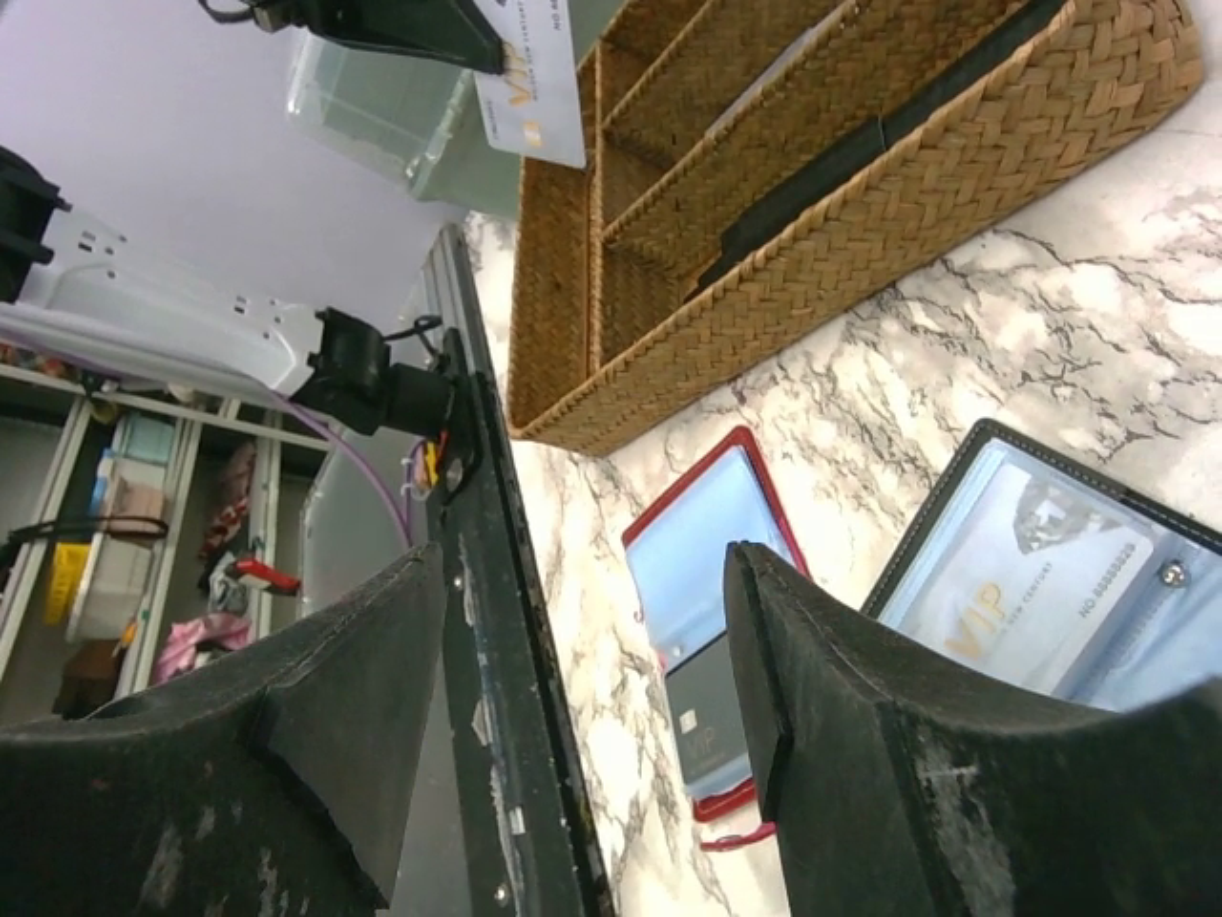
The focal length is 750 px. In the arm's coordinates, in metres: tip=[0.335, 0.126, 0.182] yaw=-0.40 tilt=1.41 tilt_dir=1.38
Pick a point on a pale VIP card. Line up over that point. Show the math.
Pale VIP card: at (1037, 568)
Going straight down, the gripper lands at: (1003, 648)
Error right in the image ≈ 0.016 m
Error up in the image ≈ 0.021 m
Image right, in the arm's axes = (cos(yaw), sin(yaw)) = (cos(-0.40), sin(-0.40)) = (0.921, -0.389)
Image up, in the arm's axes = (-sin(yaw), cos(yaw)) = (0.389, 0.921)
Move = error right × image right + error up × image up = 0.016 × (0.921, -0.389) + 0.021 × (0.389, 0.921) = (0.023, 0.013) m
New position = tip + move = (0.335, 0.126) + (0.023, 0.013) = (0.358, 0.139) m
Length of the move = √(0.023² + 0.013²) = 0.026 m
Lined up already (within 0.02 m)? 0.026 ≥ 0.02, so no
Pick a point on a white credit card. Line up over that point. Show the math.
White credit card: at (527, 104)
Going straight down, the gripper lands at: (1003, 648)
Error right in the image ≈ -0.083 m
Error up in the image ≈ 0.231 m
Image right, in the arm's axes = (cos(yaw), sin(yaw)) = (cos(-0.40), sin(-0.40)) = (0.921, -0.389)
Image up, in the arm's axes = (-sin(yaw), cos(yaw)) = (0.389, 0.921)
Move = error right × image right + error up × image up = -0.083 × (0.921, -0.389) + 0.231 × (0.389, 0.921) = (0.013, 0.245) m
New position = tip + move = (0.335, 0.126) + (0.013, 0.245) = (0.348, 0.371) m
Length of the move = √(0.013² + 0.245²) = 0.245 m
Lined up already (within 0.02 m)? 0.245 ≥ 0.02, so no
